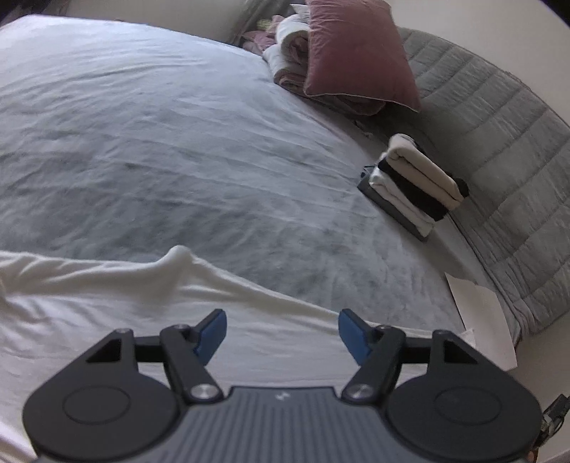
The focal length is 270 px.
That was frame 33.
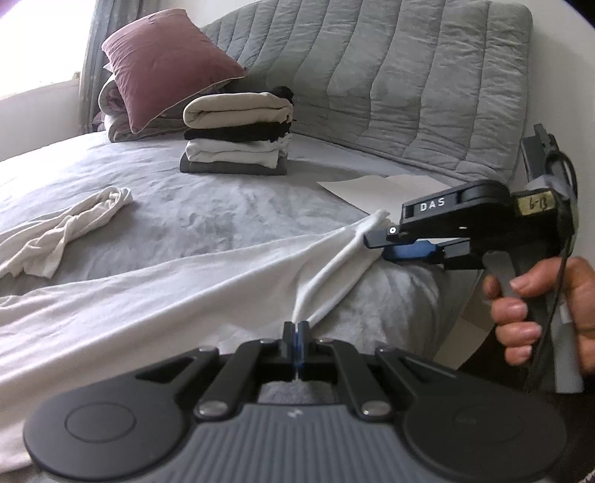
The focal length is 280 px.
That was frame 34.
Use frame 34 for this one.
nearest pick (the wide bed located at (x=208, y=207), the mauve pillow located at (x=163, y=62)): the wide bed
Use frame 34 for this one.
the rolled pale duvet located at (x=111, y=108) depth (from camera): 737 millimetres
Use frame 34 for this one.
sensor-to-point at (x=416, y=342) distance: 187 millimetres
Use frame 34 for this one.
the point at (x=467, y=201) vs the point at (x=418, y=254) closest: the point at (x=467, y=201)
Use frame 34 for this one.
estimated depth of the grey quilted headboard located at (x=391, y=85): 575 millimetres
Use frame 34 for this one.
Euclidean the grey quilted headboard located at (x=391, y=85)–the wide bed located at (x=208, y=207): 578 millimetres
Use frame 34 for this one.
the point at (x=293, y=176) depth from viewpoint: 475 millimetres
